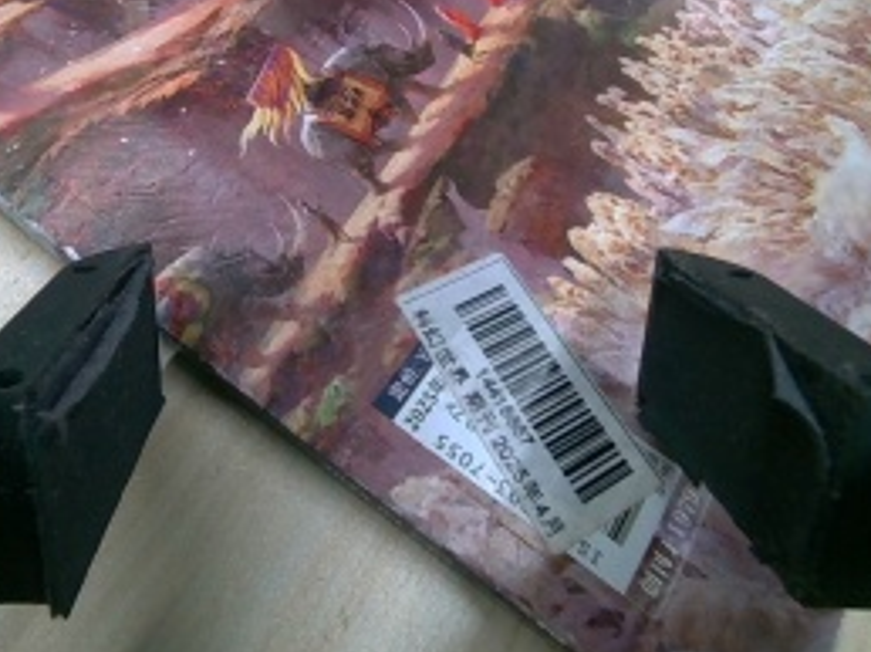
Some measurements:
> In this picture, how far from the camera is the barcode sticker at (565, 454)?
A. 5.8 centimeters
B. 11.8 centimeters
B.
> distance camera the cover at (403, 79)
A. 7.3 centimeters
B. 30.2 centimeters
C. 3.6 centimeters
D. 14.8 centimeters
D.
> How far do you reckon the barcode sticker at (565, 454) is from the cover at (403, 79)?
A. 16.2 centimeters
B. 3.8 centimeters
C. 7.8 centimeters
C.
